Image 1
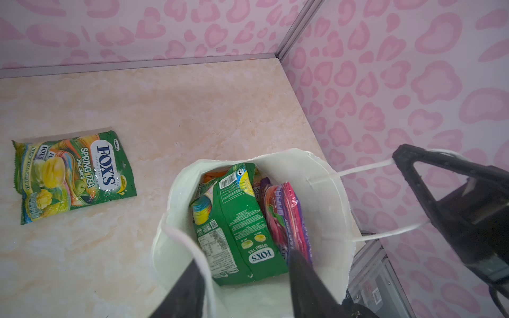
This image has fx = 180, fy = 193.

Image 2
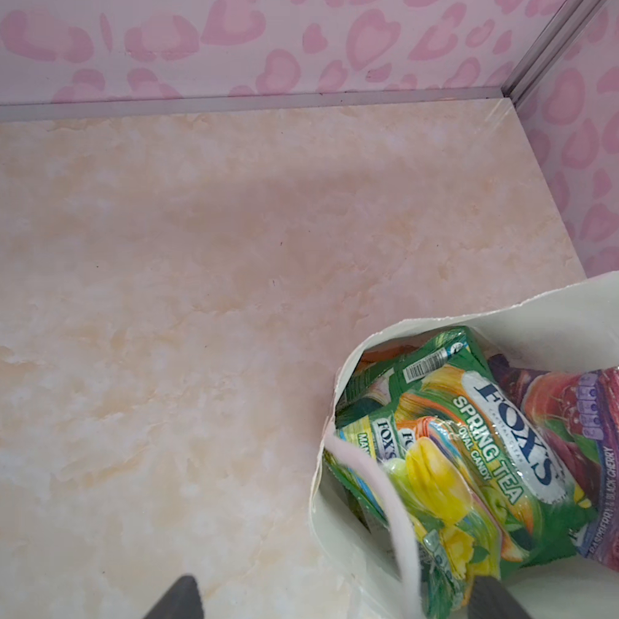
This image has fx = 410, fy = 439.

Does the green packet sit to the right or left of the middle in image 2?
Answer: right
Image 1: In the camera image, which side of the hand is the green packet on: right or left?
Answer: left
